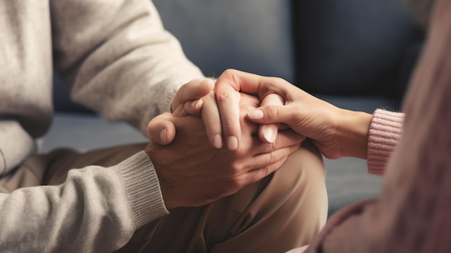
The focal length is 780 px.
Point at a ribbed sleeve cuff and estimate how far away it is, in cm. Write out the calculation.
Location: (143, 188)
Endpoints: (133, 156), (151, 220)
Apparent size = sqrt((151 - 133)^2 + (220 - 156)^2) = 66 px
Physical size: about 8.1 cm
Distance from the camera = focal length * physical size / apparent size = 780 * 8.1 / 66 = 95.7 cm
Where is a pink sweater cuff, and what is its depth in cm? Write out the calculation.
Location: (382, 138)
Endpoints: (373, 173), (390, 112)
Apparent size = sqrt((390 - 373)^2 + (173 - 112)^2) = 63 px
Physical size: about 8.2 cm
Distance from the camera = focal length * physical size / apparent size = 780 * 8.2 / 63 = 101.5 cm
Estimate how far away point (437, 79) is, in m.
0.59
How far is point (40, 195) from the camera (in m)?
0.94
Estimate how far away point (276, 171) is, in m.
0.98
